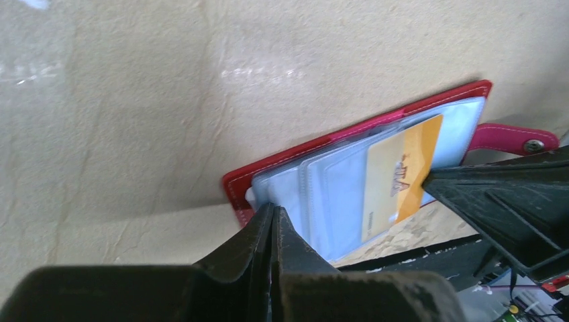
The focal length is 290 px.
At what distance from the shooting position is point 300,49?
0.114 meters

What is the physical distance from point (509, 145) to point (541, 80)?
49 millimetres

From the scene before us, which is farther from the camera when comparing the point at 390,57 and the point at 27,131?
the point at 390,57

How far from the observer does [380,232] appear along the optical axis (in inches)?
7.99

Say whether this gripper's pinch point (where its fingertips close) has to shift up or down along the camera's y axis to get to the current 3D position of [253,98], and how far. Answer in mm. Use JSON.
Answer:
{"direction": "up", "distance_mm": 51}

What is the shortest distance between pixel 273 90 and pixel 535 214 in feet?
0.575

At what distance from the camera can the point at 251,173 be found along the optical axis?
0.140 meters

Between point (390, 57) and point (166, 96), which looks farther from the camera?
point (390, 57)

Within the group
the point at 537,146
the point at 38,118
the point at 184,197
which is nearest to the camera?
the point at 38,118

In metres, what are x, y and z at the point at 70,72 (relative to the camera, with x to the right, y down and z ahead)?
(-0.069, -0.029, 0.090)

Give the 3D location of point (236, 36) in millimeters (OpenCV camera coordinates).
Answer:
(-19, -45, 102)

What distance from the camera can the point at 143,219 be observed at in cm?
13.5

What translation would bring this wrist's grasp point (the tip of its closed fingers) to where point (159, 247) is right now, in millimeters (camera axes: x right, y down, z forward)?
(-60, 20, 1)

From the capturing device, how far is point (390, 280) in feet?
0.106

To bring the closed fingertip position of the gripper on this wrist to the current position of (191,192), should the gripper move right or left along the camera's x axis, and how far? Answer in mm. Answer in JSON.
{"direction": "left", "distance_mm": 38}

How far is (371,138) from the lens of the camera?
149 mm

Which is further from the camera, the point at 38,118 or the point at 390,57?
the point at 390,57

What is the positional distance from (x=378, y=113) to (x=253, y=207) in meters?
0.082

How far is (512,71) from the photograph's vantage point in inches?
6.87

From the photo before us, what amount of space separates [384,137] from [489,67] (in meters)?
0.079

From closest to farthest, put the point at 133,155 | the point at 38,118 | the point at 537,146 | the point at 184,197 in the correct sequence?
1. the point at 38,118
2. the point at 133,155
3. the point at 184,197
4. the point at 537,146

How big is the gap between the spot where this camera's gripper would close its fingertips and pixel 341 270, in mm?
132

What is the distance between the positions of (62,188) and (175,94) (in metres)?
0.058

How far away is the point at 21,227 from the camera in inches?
4.48

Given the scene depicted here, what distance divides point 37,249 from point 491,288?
1.921ft

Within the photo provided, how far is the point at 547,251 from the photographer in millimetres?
169

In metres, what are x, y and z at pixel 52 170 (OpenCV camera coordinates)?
(-0.087, 0.002, 0.105)
